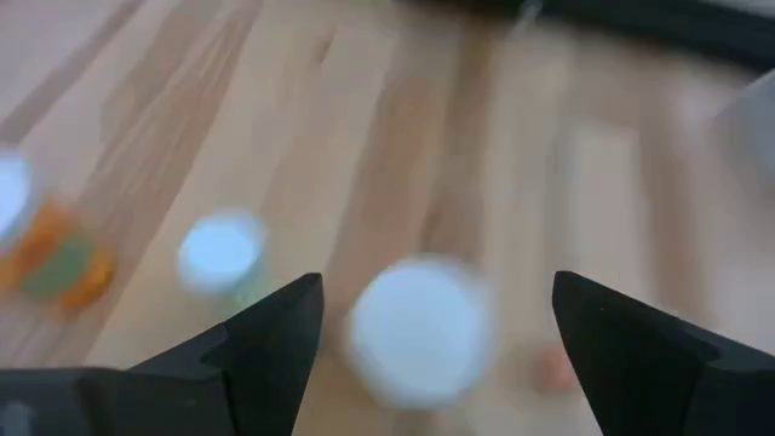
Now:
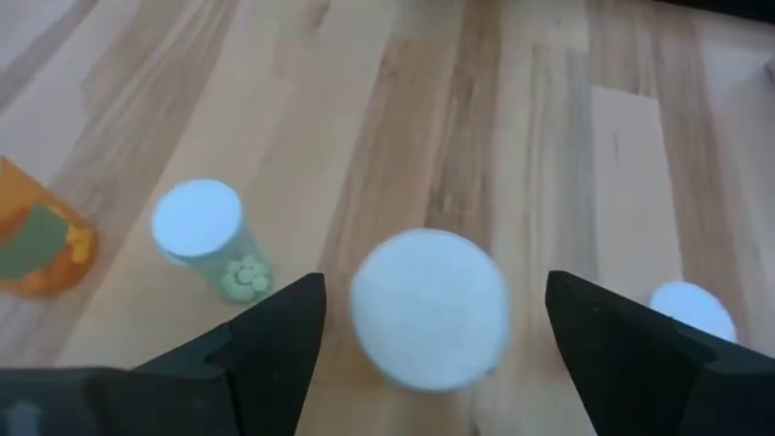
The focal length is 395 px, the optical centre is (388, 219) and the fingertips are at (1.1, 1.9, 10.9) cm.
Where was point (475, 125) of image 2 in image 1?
[468, 154]
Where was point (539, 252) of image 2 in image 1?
[522, 277]
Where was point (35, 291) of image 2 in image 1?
[58, 309]
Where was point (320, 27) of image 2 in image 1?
[322, 63]
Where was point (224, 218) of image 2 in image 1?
[244, 253]
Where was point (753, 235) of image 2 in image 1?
[715, 264]
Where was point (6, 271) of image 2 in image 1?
[37, 293]
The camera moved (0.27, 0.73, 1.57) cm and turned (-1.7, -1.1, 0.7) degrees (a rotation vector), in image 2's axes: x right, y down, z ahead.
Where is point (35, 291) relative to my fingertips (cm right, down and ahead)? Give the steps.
Same point in image 1: (58, 309)
Lens distortion: small
With the camera's turn undone = (58, 309) rotated by (1.7, 1.1, -0.7) degrees = (74, 299)
Parallax in x = 74 − 35 = 39 px
Pixels from centre = 74 − 388 = -314 px
Depth = (focal length × move right − pixels from centre × move ahead) ÷ parallax = (395 × 0.27 − (-314) × 1.57) ÷ 39 = (106.65 − (-492.98)) ÷ 39 = 599.63 ÷ 39 = 15.4 cm
Right of the camera ≈ -14.0 cm
Down from the camera ≈ 2.8 cm
From the fingertips = (right, down, depth) − fingertips = (-14.0, 2.8, 15.4) − (1.1, 1.9, 10.9) = (-15.1, 0.9, 4.5) cm
Between the fingers? no
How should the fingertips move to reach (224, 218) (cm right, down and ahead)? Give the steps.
Same point in image 1: (244, 253)
Lens distortion: small
With the camera's turn undone = (244, 253) rotated by (1.7, 1.1, -0.7) degrees = (253, 243)
Parallax in x = 253 − 224 = 29 px
Pixels from centre = 253 − 388 = -135 px
Depth = (focal length × move right − pixels from centre × move ahead) ÷ parallax = (395 × 0.27 − (-135) × 1.57) ÷ 29 = (106.65 − (-211.95)) ÷ 29 = 318.6 ÷ 29 = 11.0 cm
Right of the camera = (x − centre x) × depth ÷ focal length = (224 − 388) × 11.0 ÷ 395 = -4.6 cm
Down from the camera = (y − centre y) × depth ÷ focal length = (218 − 219) × 11.0 ÷ 395 = 0.0 cm
From the fingertips = (right, down, depth) − fingertips = (-4.6, 0.0, 11.0) − (1.1, 1.9, 10.9) = (-5.7, -1.9, 0.1) cm
Between the fingers? no
